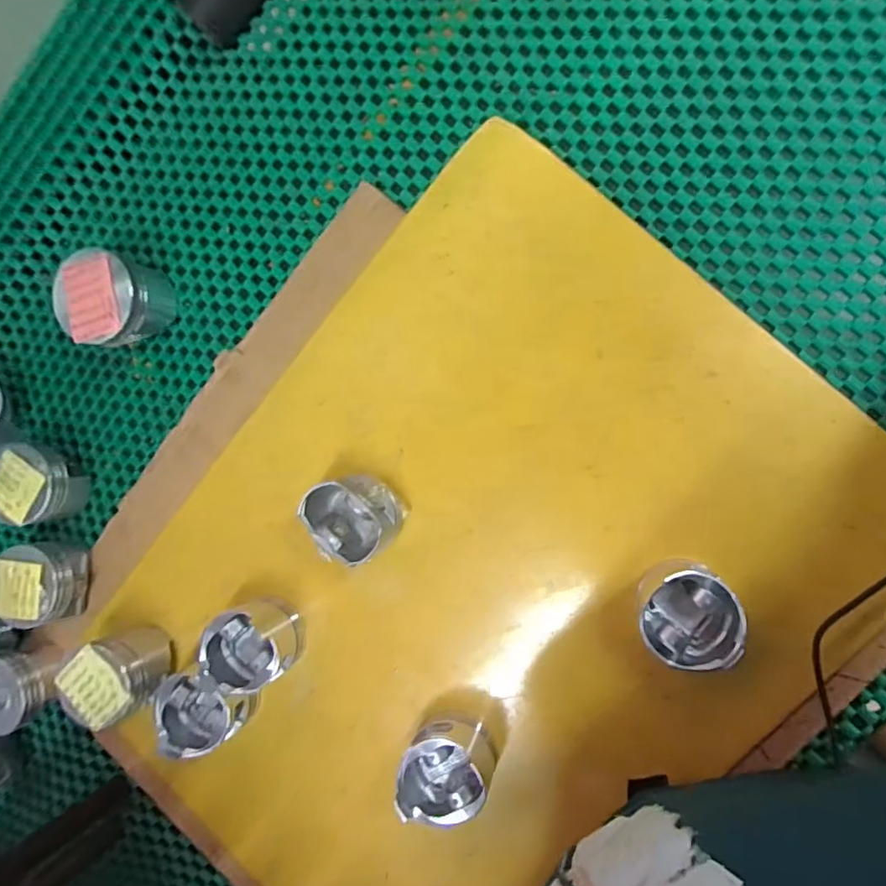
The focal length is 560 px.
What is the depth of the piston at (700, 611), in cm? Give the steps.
Edges: (638, 618), (747, 618)
Physical span ≈ 8.2 cm
Span in the image = 747 − 638 = 109 px
Depth = focal length × physical span ÷ span in the image = 560 × 8.2 ÷ 109 = 42.1 cm
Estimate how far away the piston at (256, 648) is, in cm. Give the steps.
Edges: (198, 647), (302, 647)
Physical span ≈ 9.1 cm
Span in the image = 302 − 198 = 104 px
Depth = focal length × physical span ÷ span in the image = 560 × 9.1 ÷ 104 = 49.0 cm
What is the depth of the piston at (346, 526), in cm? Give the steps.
Edges: (318, 550), (390, 486)
Physical span ≈ 7.9 cm
Span in the image = √((390 − 318)² + (550 − 486)²) = 96 px
Depth = focal length × physical span ÷ span in the image = 560 × 7.9 ÷ 96 = 46.1 cm
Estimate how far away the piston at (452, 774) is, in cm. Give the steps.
Edges: (445, 719), (445, 828)
Physical span ≈ 9.0 cm
Span in the image = 828 − 719 = 109 px
Depth = focal length × physical span ÷ span in the image = 560 × 9.0 ÷ 109 = 46.2 cm
